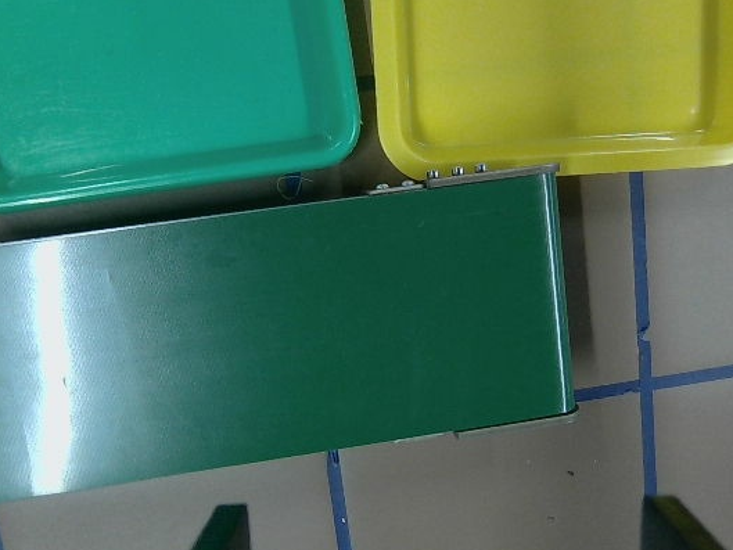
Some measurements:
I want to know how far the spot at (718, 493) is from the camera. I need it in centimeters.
Maybe 48.9 cm.
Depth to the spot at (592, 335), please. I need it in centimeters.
Roughly 46.1 cm.
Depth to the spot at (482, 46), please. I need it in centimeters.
I'd estimate 42.3 cm.
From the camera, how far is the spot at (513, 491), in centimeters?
I'd say 47.8 cm.
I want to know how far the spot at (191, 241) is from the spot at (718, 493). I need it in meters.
Estimated: 0.439 m.
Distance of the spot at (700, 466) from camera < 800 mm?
Yes.
